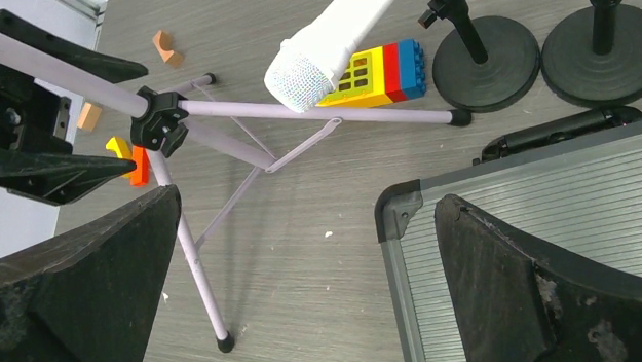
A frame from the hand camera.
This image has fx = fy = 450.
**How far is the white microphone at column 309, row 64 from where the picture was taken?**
29.8 cm.

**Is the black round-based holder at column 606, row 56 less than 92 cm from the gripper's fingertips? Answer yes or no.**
Yes.

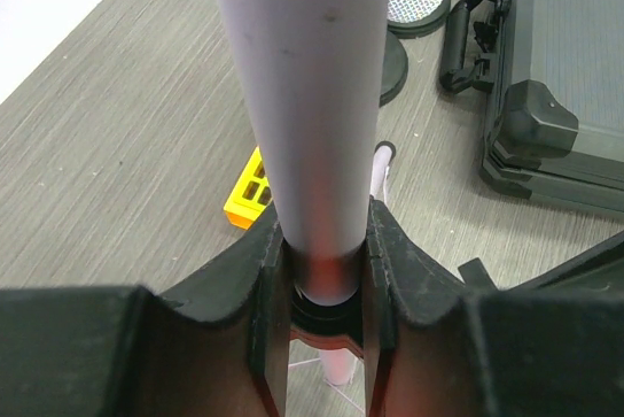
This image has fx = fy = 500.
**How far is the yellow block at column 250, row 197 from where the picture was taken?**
43.1 cm.

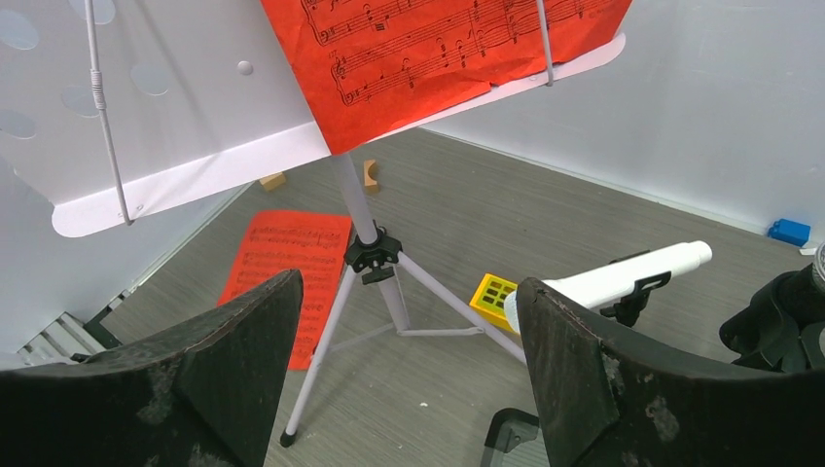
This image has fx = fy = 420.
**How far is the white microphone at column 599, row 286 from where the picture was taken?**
39.9 cm.

